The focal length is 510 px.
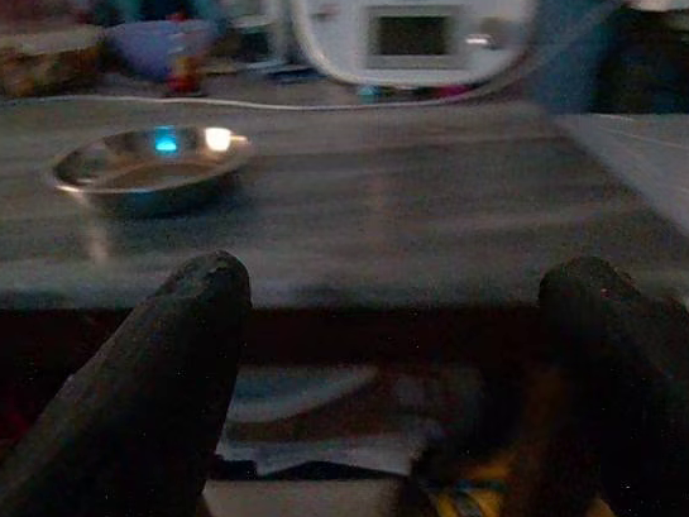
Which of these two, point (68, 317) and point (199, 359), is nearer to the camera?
point (199, 359)

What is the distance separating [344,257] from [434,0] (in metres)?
0.409

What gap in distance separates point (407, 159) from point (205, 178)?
185 millimetres

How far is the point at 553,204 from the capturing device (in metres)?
0.358

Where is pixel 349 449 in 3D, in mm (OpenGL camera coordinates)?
(7, -262, -701)

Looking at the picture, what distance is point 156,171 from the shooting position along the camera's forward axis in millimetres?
398

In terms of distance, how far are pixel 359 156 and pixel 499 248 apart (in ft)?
0.640

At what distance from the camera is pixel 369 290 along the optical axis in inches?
10.82

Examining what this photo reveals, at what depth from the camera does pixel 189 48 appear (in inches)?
26.91

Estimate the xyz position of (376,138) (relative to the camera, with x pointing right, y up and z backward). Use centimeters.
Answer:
(3.1, 11.8, -50.3)

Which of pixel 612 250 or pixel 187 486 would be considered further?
pixel 612 250

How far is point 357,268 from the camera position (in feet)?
0.960

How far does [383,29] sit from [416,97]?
8.5 cm

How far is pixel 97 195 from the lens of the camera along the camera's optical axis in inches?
12.95

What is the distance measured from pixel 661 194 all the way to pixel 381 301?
25.6 centimetres

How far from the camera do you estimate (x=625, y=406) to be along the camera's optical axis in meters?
0.072

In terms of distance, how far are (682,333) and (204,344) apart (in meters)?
0.070

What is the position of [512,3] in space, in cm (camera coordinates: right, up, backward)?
(18.7, 28.5, -55.8)

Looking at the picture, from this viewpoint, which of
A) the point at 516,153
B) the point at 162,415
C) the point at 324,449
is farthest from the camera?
the point at 324,449

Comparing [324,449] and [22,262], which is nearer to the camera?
[22,262]

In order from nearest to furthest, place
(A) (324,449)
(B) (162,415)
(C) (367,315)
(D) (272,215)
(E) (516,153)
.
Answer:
(B) (162,415), (C) (367,315), (D) (272,215), (E) (516,153), (A) (324,449)

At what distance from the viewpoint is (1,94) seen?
24.56 inches

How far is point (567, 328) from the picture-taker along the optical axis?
0.290 ft
